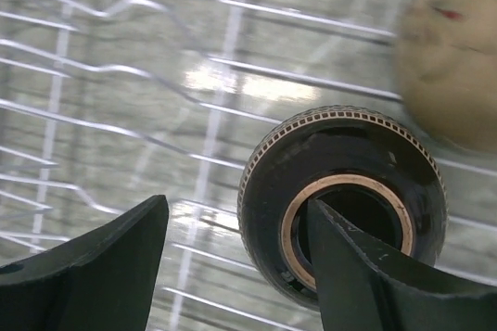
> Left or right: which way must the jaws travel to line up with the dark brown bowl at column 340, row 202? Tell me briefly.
Right, as far as I can tell.
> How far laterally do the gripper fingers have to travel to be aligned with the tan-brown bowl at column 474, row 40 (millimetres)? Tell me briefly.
Roughly 94 millimeters right for the tan-brown bowl at column 474, row 40.
